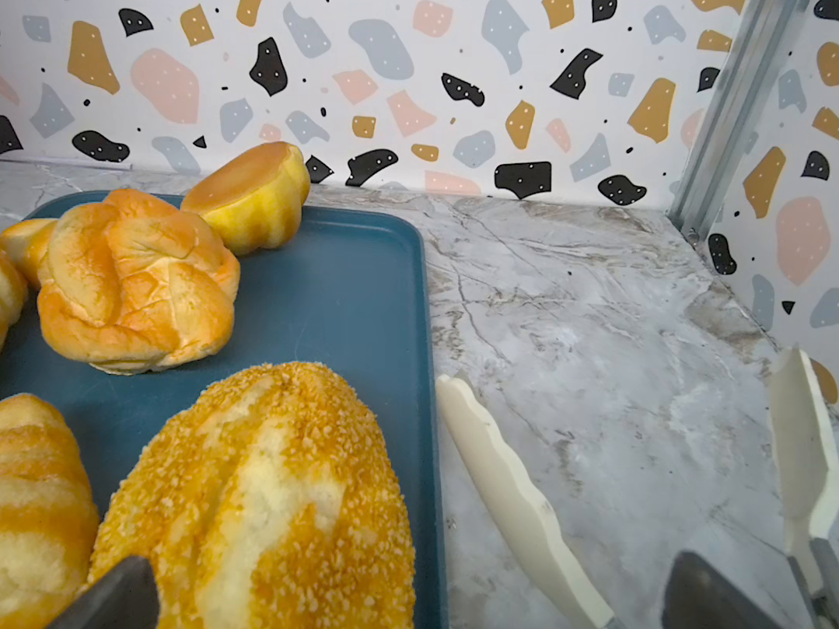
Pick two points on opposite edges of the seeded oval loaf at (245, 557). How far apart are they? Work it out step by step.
Real size ≈ 9.3 cm
Opposite edges: (94, 557), (414, 557)
Apparent size = 414 - 94 = 320 px
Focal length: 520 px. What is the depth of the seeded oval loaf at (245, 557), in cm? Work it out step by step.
Depth = focal length · real size / apparent size = 520 · 9.3 / 320 = 15.1 cm
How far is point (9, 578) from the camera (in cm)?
14.4
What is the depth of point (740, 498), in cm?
24.6
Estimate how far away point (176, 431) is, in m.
0.17
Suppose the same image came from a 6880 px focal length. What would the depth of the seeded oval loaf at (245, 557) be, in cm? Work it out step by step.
Depth = focal length · real size / apparent size = 6880 · 9.3 / 320 = 200.0 cm
